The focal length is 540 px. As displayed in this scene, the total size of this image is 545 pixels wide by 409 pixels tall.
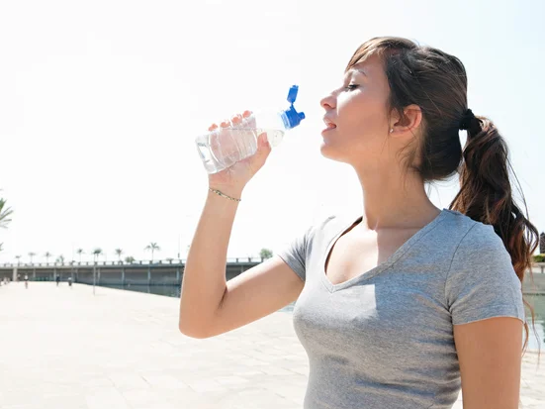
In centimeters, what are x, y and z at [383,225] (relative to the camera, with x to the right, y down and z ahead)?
(31, 6, 152)

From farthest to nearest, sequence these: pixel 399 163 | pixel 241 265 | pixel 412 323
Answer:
pixel 241 265 > pixel 399 163 > pixel 412 323

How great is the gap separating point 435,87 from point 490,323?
0.67 m

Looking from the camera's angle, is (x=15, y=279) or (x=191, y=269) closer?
(x=191, y=269)

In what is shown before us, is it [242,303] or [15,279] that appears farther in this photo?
[15,279]

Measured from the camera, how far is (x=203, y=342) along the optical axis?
10116mm

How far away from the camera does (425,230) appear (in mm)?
1329

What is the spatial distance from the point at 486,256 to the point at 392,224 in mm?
351

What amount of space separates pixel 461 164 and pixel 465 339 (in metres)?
0.60

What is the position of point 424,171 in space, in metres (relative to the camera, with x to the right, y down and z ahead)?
(0.43, -0.09, 1.55)

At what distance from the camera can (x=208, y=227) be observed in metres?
1.60

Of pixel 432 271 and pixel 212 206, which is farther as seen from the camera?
pixel 212 206

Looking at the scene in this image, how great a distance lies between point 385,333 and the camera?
48.3 inches

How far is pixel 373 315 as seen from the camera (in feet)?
4.09

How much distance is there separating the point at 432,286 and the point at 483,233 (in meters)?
0.17

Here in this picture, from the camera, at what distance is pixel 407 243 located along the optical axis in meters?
1.32

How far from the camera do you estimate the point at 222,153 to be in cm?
162

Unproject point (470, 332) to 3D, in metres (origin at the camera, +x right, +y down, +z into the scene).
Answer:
(0.42, 0.27, 1.15)

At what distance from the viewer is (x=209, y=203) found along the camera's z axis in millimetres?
1616

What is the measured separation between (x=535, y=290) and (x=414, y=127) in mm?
533

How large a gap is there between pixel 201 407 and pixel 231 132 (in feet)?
14.5

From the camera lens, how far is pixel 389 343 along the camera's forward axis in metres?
1.22

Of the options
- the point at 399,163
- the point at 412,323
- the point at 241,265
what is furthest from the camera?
the point at 241,265
